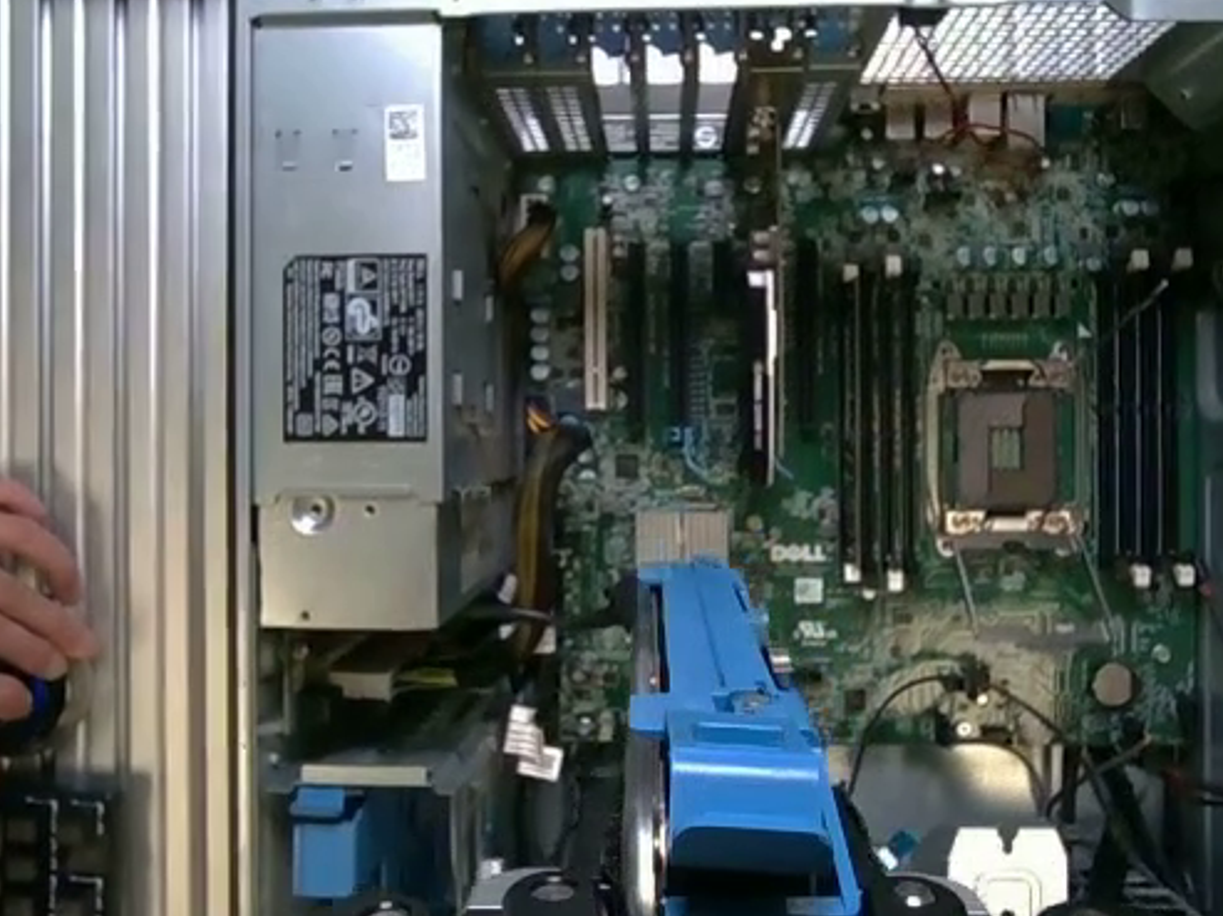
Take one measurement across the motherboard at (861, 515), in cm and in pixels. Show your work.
Real span ≈ 28.8 cm
Endpoints: (857, 137), (864, 728)
Apparent span = √((864 - 857)² + (728 - 137)²) = 591 px
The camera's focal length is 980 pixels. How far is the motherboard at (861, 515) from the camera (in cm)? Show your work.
Depth = focal length × real span / apparent span = 980 × 28.8 / 591 = 47.8 cm
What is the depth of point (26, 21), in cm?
51.3
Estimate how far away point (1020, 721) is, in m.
0.471
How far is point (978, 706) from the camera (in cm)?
47.0
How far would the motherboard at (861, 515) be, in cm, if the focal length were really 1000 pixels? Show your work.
Depth = focal length × real span / apparent span = 1000 × 28.8 / 591 = 48.7 cm
